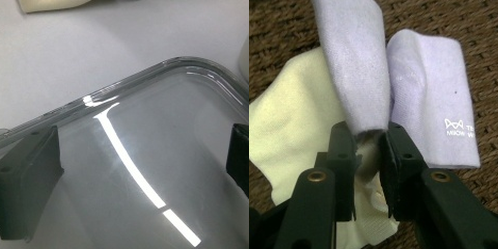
the lavender sock near (357, 66) depth estimate - 9.2 cm
camera-nearest of pixel (434, 187) and pixel (323, 112) - pixel (434, 187)
pixel (485, 231)-to-pixel (480, 121) depth gap - 12.1 cm
viewer distance to the pale yellow sock near (282, 126) - 11.0 cm
pixel (398, 158) z distance from camera - 7.9 cm
estimated depth of pixel (295, 211) - 5.5 cm
distance from camera to pixel (399, 132) - 9.5 cm
